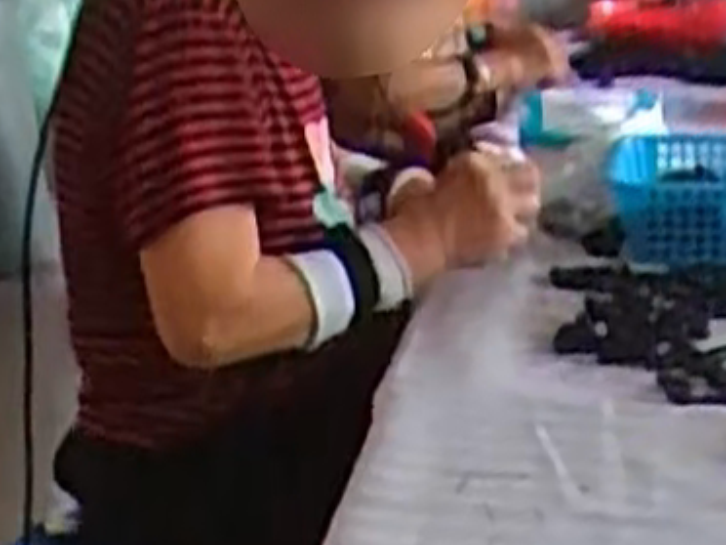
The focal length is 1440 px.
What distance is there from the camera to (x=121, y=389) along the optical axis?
1227 mm

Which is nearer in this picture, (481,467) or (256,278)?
(481,467)

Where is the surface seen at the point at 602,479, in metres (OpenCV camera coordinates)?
(0.139, 0.120, 0.836)

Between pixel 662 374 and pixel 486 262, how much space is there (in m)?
0.262

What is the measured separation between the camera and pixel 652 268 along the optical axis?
48.23 inches

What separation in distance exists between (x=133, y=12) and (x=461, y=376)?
0.390 m

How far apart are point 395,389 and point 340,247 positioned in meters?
0.169

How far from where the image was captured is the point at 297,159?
1335 mm

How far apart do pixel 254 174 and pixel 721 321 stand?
0.492 meters

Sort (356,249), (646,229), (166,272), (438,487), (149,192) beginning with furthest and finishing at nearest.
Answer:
(149,192)
(646,229)
(356,249)
(166,272)
(438,487)

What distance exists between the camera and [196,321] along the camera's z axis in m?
1.043

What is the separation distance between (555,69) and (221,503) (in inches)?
41.80

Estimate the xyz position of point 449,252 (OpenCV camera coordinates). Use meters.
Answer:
(0.072, -0.016, 1.200)

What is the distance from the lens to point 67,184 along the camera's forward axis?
1.539 metres

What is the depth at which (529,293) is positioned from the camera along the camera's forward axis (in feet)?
3.984

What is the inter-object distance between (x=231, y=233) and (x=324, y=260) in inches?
5.06

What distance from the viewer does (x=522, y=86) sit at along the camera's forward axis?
208.0 centimetres

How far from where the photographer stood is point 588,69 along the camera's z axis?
206.5 cm

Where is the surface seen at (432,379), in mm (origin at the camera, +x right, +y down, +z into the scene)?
(49, 76, 1027)

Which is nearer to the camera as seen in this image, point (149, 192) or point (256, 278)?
point (256, 278)

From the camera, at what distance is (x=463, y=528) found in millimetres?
787

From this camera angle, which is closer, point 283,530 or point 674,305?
point 674,305

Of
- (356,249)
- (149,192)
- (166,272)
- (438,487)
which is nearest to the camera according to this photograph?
(438,487)
